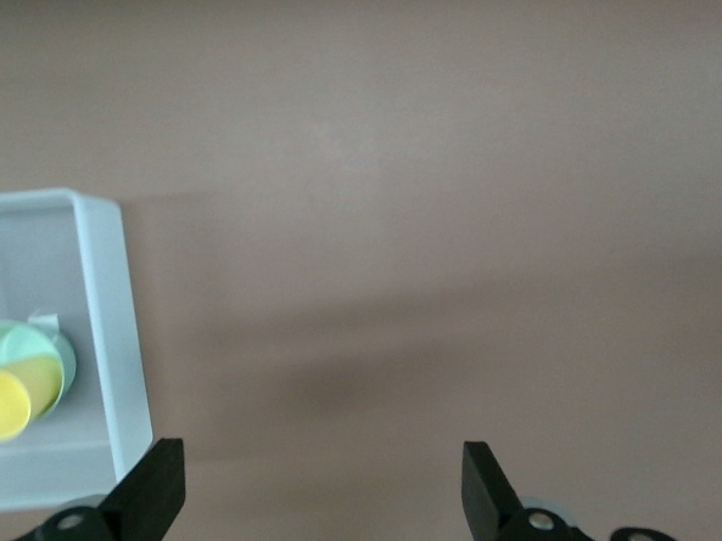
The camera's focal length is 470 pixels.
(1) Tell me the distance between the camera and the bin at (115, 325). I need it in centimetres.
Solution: Seen from the camera, the bin at (115, 325) lies at a depth of 50.7 centimeters.
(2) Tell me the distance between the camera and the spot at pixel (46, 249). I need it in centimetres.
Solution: Seen from the camera, the spot at pixel (46, 249) lies at a depth of 55.0 centimeters.
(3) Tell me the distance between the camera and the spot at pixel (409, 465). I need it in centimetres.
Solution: Seen from the camera, the spot at pixel (409, 465) lies at a depth of 60.1 centimeters.
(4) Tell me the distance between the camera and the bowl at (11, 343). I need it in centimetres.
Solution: Seen from the camera, the bowl at (11, 343) lies at a depth of 54.7 centimeters.
